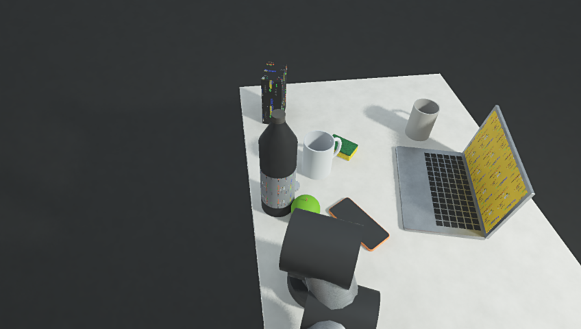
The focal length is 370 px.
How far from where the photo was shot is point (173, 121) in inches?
89.54

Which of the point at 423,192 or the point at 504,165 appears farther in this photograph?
the point at 423,192

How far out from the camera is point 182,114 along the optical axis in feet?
7.625

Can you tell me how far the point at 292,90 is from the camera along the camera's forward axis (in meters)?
1.347

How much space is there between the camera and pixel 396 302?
0.830 metres

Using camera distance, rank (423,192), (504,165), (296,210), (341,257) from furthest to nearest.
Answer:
(423,192) → (504,165) → (296,210) → (341,257)

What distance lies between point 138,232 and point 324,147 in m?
1.108

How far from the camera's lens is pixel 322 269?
0.583 metres

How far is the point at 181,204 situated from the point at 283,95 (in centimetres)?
95.7

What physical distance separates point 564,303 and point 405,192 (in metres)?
0.426

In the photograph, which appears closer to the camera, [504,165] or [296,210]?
[296,210]

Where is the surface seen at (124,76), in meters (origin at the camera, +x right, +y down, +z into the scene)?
(-1.142, -0.605, 2.575)

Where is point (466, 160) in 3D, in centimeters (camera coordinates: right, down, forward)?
(52.0, -1.3, 110.4)

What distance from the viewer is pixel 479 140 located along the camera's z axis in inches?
41.38

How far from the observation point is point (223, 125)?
7.434 ft

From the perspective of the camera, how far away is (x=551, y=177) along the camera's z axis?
2.054m

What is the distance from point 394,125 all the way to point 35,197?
175.1 cm

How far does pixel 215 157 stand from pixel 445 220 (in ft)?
4.565

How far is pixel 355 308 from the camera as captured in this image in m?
0.609

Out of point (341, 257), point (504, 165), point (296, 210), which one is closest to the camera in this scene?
point (341, 257)

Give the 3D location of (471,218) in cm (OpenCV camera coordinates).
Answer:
(46.9, 14.2, 97.4)

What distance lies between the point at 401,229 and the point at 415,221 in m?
0.042
